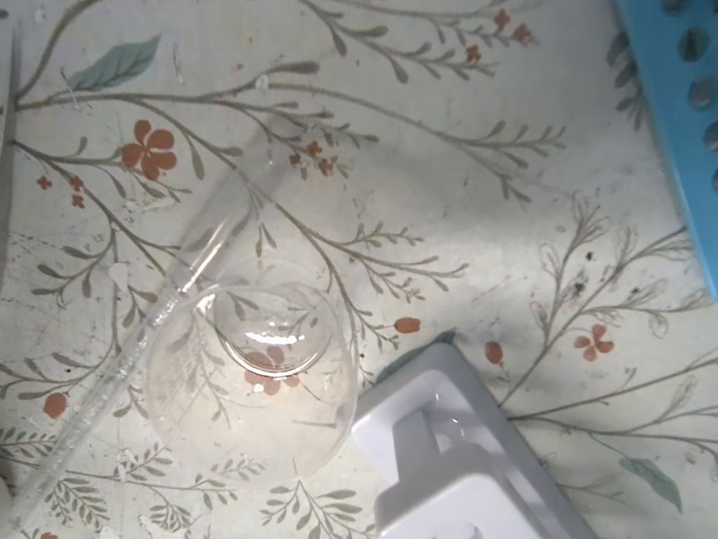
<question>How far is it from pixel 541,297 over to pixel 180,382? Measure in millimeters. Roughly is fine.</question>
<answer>Straight line: 125 millimeters.</answer>
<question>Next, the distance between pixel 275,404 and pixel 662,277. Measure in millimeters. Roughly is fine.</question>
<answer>The distance is about 133 millimeters.</answer>
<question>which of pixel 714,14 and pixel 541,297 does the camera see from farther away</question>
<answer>The farther one is pixel 541,297.</answer>
